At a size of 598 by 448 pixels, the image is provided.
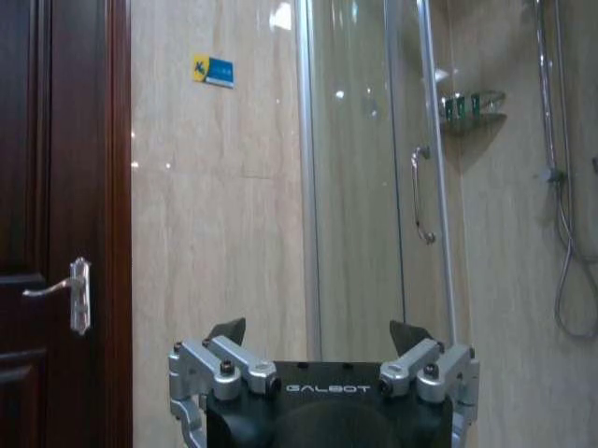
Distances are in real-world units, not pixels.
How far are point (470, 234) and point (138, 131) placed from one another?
1.335 m

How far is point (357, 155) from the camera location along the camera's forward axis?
0.845m

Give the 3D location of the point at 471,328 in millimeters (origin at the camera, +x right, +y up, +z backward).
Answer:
(742, -335, -1332)

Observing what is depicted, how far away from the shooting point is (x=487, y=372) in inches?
49.19

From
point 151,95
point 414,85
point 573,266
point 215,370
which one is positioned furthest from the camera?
point 573,266

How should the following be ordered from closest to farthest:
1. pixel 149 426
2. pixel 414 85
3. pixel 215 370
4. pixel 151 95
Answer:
pixel 215 370, pixel 414 85, pixel 149 426, pixel 151 95

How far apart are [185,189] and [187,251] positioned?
13.0 cm

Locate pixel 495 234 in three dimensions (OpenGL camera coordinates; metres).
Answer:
(0.813, -0.025, -1.276)

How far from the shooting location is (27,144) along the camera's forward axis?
77.3 cm

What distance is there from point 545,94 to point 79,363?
167.3 centimetres

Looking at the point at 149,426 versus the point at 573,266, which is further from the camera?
the point at 573,266

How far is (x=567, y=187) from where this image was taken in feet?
3.562

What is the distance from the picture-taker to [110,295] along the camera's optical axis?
2.427 ft

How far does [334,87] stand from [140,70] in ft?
1.886

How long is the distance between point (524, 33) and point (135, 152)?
4.819ft

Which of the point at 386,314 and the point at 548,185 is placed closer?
the point at 386,314

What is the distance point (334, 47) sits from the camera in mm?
1016

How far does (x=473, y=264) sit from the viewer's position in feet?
4.405

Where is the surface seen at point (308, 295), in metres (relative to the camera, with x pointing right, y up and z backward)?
(0.018, -0.164, -0.973)

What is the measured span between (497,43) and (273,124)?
105.8 cm

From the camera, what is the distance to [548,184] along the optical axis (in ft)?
3.725

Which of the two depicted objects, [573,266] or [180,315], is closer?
[180,315]

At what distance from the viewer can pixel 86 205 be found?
2.682 feet
